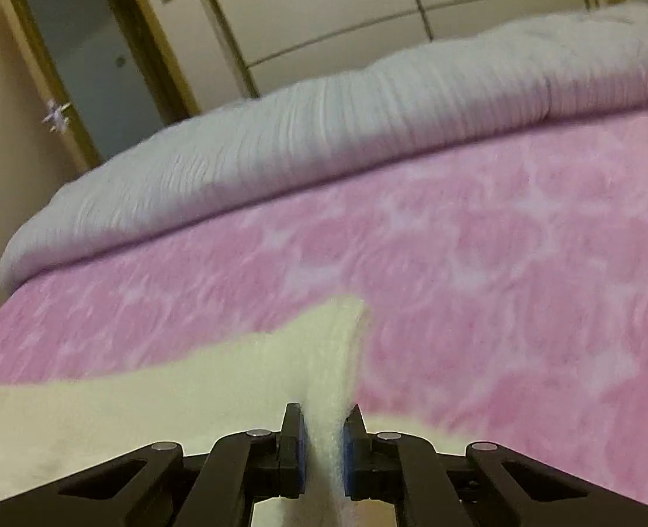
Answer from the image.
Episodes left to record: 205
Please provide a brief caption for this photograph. Gripper holding fabric over a bed
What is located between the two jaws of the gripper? A pale yellow cloth
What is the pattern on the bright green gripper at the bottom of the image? The gripper is black rather than bright green.
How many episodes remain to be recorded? 205 episodes
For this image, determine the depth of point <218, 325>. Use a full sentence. The camera sees point <218, 325> at a depth of 0.496 meters.
